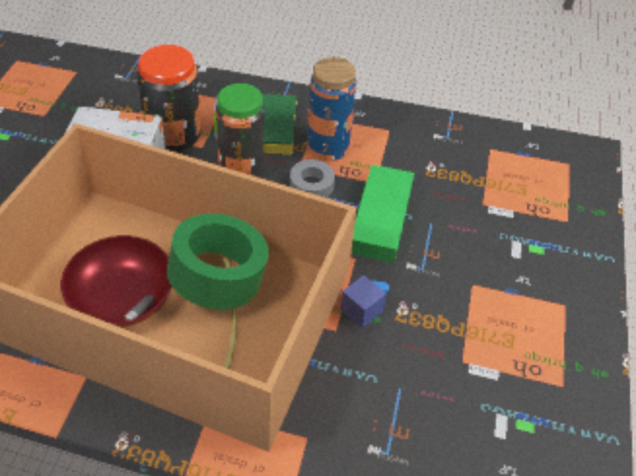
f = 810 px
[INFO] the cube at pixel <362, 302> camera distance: 95.8 cm.
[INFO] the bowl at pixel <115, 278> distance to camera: 99.4 cm.
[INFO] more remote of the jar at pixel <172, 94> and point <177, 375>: The jar at pixel <172, 94>.
